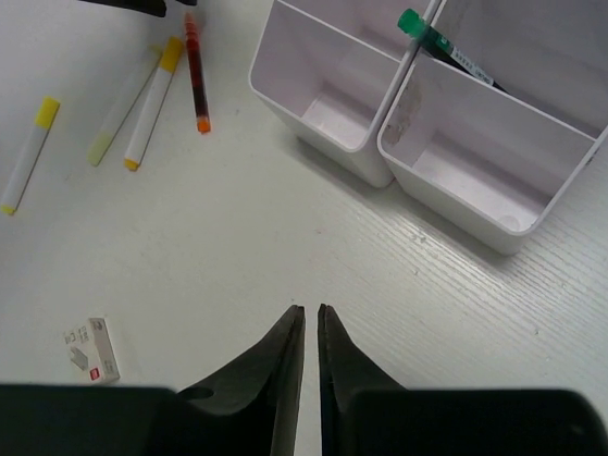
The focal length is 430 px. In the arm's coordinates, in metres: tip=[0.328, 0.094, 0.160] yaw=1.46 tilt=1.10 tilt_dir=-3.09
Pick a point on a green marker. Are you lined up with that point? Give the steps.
Green marker: at (412, 24)
Going straight down, the gripper lands at: (389, 330)
Offset right in the picture: about 0.035 m
Offset up in the picture: about 0.135 m
Picture right, in the arm's axes = (cos(yaw), sin(yaw)) = (cos(1.46), sin(1.46)) = (0.111, 0.994)
Picture up, in the arm's axes = (-sin(yaw), cos(yaw)) = (-0.994, 0.111)
Move = offset right * picture right + offset up * picture up = 0.035 * (0.111, 0.994) + 0.135 * (-0.994, 0.111) = (-0.130, 0.050) m
Goal = tip + move = (0.328, 0.094) + (-0.130, 0.050) = (0.198, 0.144) m
Distance to move = sqrt((-0.130)^2 + 0.050^2) = 0.139 m
Lined up (within 0.02 m)? 0.139 >= 0.02, so no
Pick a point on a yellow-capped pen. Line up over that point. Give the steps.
Yellow-capped pen: at (50, 106)
Going straight down, the gripper lands at: (389, 330)
Offset right in the picture: about -0.332 m
Offset up in the picture: about 0.222 m
Picture right, in the arm's axes = (cos(yaw), sin(yaw)) = (cos(1.46), sin(1.46)) = (0.111, 0.994)
Picture up, in the arm's axes = (-sin(yaw), cos(yaw)) = (-0.994, 0.111)
Move = offset right * picture right + offset up * picture up = -0.332 * (0.111, 0.994) + 0.222 * (-0.994, 0.111) = (-0.258, -0.305) m
Goal = tip + move = (0.328, 0.094) + (-0.258, -0.305) = (0.070, -0.211) m
Distance to move = sqrt((-0.258)^2 + (-0.305)^2) = 0.399 m
Lined up before the move (within 0.02 m)? 0.399 >= 0.02, so no
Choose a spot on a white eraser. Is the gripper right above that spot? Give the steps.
White eraser: at (88, 347)
Going straight down, the gripper lands at: (389, 330)
Offset right in the picture: about -0.247 m
Offset up in the picture: about -0.013 m
Picture right, in the arm's axes = (cos(yaw), sin(yaw)) = (cos(1.46), sin(1.46)) = (0.111, 0.994)
Picture up, in the arm's axes = (-sin(yaw), cos(yaw)) = (-0.994, 0.111)
Move = offset right * picture right + offset up * picture up = -0.247 * (0.111, 0.994) + (-0.013) * (-0.994, 0.111) = (-0.014, -0.247) m
Goal = tip + move = (0.328, 0.094) + (-0.014, -0.247) = (0.314, -0.153) m
Distance to move = sqrt((-0.014)^2 + (-0.247)^2) = 0.247 m
Lined up (within 0.02 m)? 0.247 >= 0.02, so no
